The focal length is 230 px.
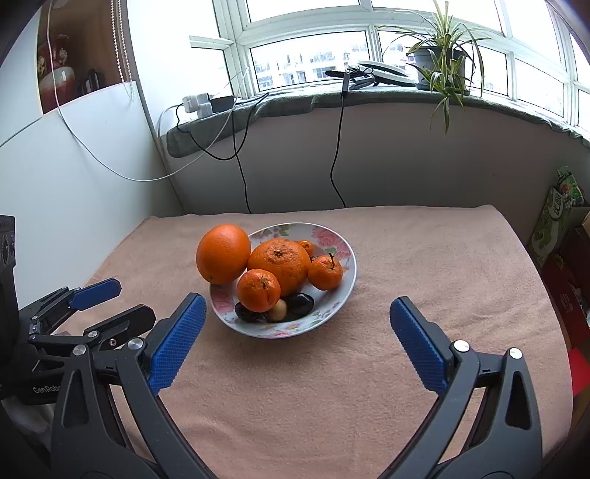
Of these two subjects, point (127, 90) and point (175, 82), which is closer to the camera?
point (127, 90)

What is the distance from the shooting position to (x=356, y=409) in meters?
0.148

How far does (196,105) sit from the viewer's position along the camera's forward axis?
494mm

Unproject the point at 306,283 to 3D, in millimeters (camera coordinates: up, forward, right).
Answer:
(-62, 270, 12)

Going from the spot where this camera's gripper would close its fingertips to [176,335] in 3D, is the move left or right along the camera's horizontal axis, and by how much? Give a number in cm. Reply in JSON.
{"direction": "left", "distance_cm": 5.0}

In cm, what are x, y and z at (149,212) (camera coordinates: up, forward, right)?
(5.8, 55.2, -41.9)

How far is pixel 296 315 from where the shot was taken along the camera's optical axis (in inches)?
9.01

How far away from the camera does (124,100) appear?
40.3 centimetres

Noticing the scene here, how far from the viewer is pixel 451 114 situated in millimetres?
354

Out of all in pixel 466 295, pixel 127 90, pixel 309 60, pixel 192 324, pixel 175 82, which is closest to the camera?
pixel 192 324

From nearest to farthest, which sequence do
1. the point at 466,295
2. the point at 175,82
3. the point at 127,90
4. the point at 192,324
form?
the point at 192,324
the point at 466,295
the point at 127,90
the point at 175,82

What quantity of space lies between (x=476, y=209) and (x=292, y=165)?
15.99 inches

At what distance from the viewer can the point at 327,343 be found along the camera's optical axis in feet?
0.694

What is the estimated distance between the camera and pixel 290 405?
0.532 ft

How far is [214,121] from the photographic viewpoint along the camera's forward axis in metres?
0.480

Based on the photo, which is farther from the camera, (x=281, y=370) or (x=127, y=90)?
(x=127, y=90)

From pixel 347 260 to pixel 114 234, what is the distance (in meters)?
0.541

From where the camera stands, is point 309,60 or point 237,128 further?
point 309,60

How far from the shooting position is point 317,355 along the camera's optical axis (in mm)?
201

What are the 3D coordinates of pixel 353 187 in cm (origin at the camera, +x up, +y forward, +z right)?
(10.4, 50.7, 13.3)

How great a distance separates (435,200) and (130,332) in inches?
23.68

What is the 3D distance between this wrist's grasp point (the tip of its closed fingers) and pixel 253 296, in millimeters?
82

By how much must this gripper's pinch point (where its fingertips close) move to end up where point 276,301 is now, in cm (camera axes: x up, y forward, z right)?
(-2.9, 8.1, -2.0)

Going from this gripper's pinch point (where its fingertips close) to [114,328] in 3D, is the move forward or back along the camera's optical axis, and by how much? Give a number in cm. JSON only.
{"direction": "back", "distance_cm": 3.2}

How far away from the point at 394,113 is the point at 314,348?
447mm

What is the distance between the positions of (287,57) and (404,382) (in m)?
1.383

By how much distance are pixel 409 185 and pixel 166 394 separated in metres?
0.583
